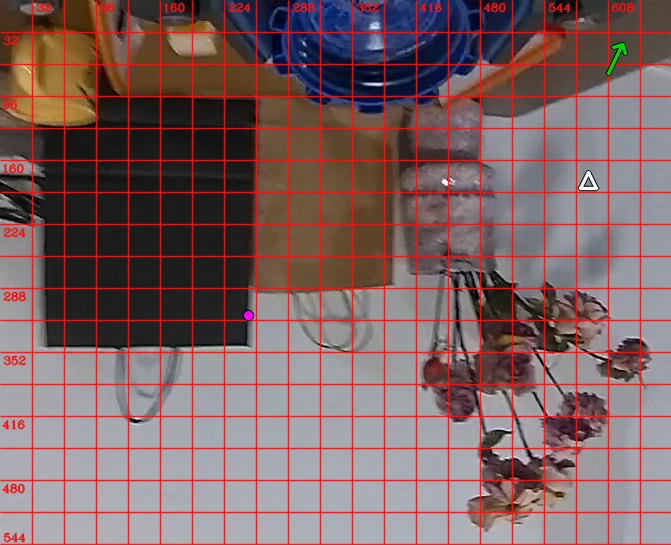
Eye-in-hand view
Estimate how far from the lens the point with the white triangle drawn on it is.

106.2 centimeters

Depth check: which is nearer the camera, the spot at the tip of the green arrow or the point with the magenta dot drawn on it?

the spot at the tip of the green arrow

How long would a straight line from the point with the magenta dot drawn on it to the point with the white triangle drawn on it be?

65.8 centimeters

